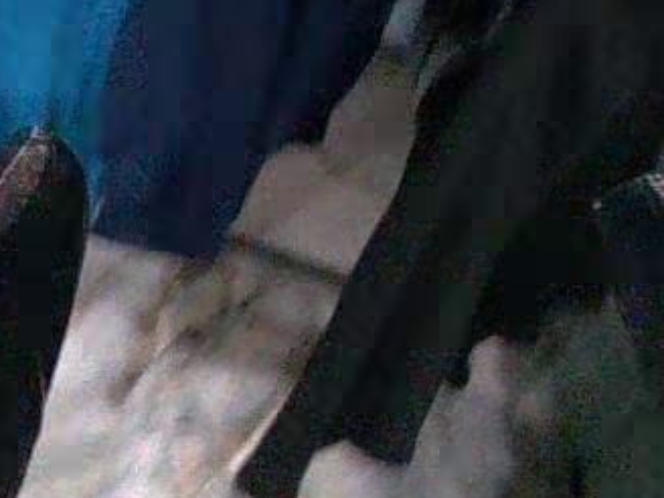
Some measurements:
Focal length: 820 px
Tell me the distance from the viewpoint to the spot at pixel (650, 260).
Depth: 9.6cm.
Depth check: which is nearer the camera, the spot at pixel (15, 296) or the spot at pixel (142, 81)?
The spot at pixel (15, 296) is the nearer one.
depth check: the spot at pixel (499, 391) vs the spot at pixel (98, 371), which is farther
My answer is the spot at pixel (499, 391).
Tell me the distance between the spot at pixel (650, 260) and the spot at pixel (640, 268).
0.3cm or so.
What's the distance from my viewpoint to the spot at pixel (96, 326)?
Approximately 101.9cm.
